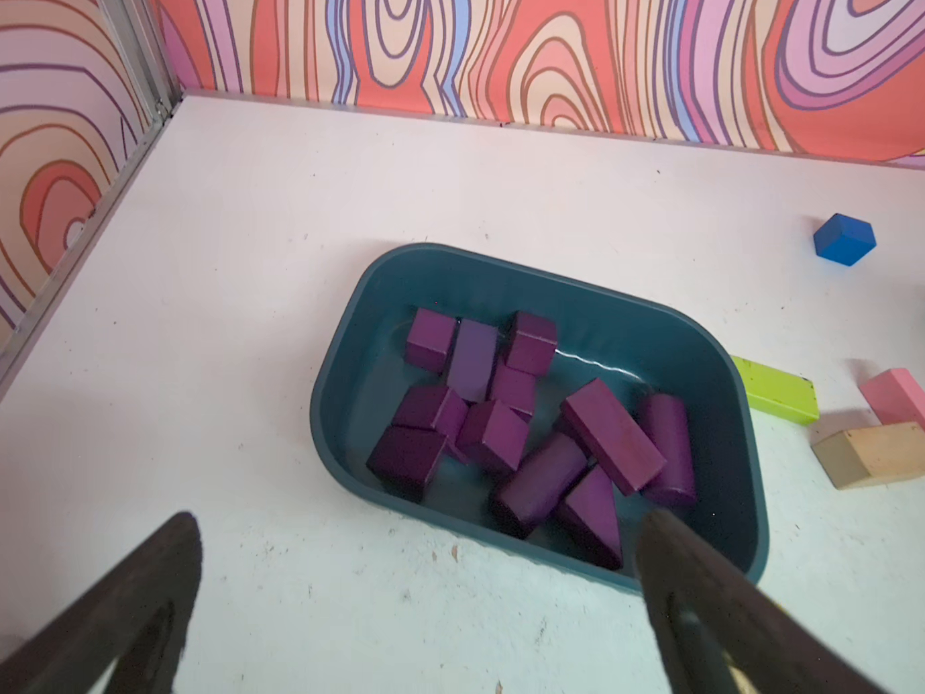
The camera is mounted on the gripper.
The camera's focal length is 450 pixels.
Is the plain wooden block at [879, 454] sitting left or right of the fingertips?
right
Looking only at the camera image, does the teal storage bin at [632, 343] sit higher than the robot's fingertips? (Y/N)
Y
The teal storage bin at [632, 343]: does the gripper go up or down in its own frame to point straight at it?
down
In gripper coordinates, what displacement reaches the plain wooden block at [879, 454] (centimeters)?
right 29.7, down 13.6, forward 15.0
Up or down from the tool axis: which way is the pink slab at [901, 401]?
down
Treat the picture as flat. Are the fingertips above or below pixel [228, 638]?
above
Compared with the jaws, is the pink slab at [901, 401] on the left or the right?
right
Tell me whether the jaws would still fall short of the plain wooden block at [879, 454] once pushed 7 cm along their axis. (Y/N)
Y
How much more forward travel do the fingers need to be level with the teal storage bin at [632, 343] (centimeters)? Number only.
20.8
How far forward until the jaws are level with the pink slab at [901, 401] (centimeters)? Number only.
19.1
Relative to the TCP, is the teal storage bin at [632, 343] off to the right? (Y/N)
Y
